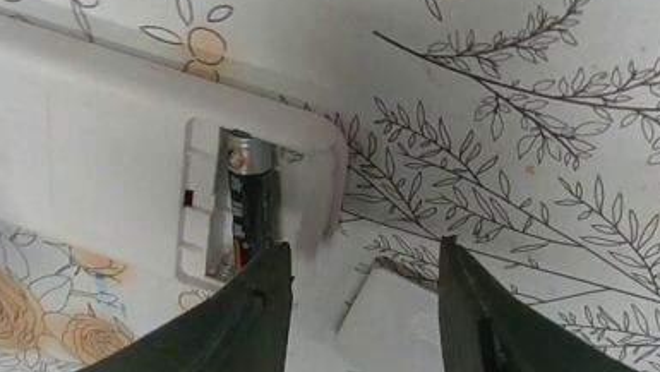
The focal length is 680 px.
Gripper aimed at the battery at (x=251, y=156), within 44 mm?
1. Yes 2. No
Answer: 1.
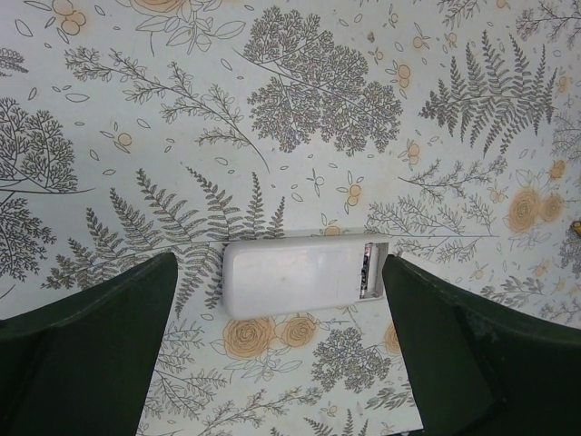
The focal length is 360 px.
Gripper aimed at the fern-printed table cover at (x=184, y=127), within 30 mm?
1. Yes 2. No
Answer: 2.
